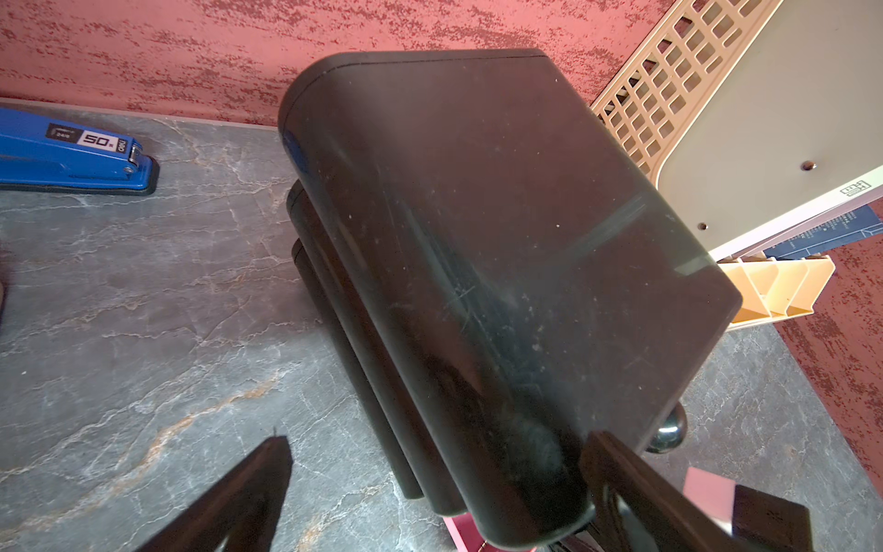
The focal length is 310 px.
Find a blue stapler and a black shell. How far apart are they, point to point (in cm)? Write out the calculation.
Blue stapler: pixel (71, 153), depth: about 22.4 cm
Black shell: pixel (478, 228), depth: about 12.7 cm
Gap across the image: about 28.9 cm
Depth gap = 22.4 - 12.7 = 9.7 cm
Distance = sqrt(gap across the image^2 + depth gap^2) = sqrt(28.9^2 + 9.7^2) = 30.5 cm
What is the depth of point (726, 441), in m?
0.37
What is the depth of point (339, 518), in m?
0.22
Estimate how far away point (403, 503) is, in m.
0.23
